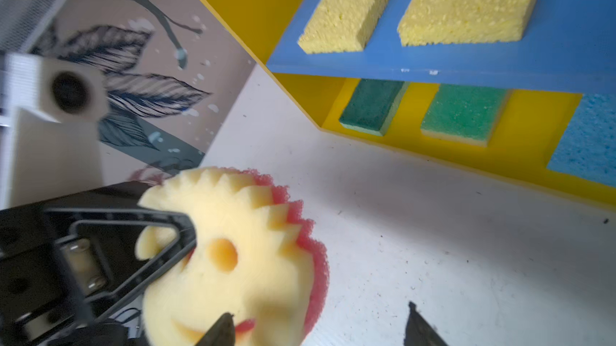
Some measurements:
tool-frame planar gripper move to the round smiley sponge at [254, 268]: 27 mm to the left / 15 mm up
